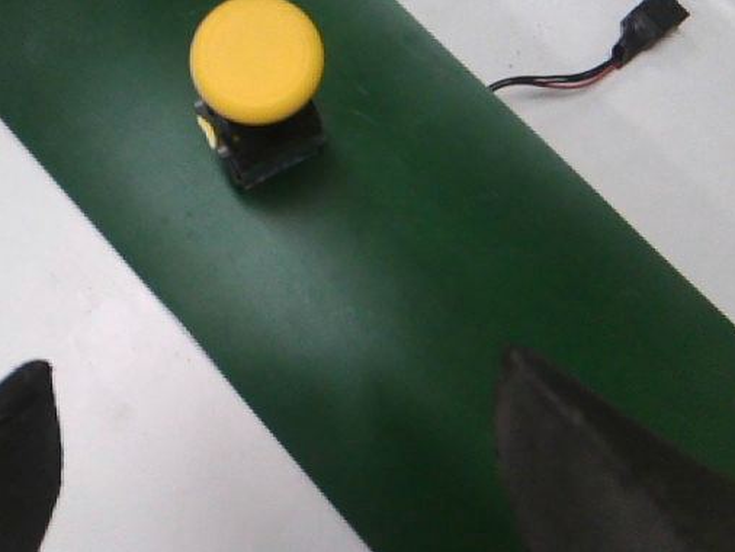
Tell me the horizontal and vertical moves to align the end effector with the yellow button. 0.9 cm left; 4.3 cm up.
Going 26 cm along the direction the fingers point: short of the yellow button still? No.
